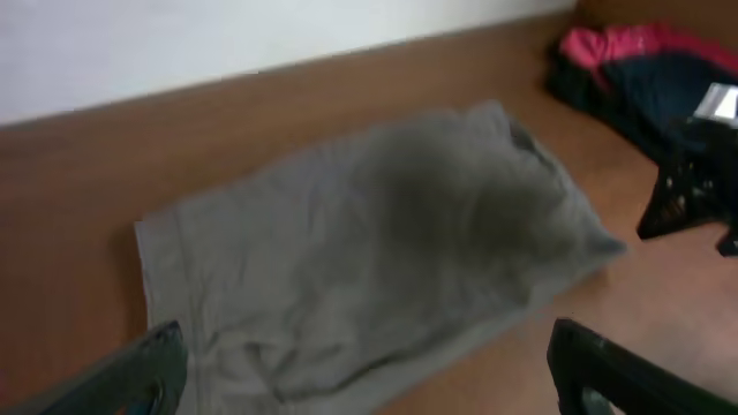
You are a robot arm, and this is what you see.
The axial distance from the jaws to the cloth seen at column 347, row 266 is 9 inches.
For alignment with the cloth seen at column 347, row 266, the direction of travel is left.
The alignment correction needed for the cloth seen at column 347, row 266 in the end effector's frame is 1 inch to the left and 6 inches down.
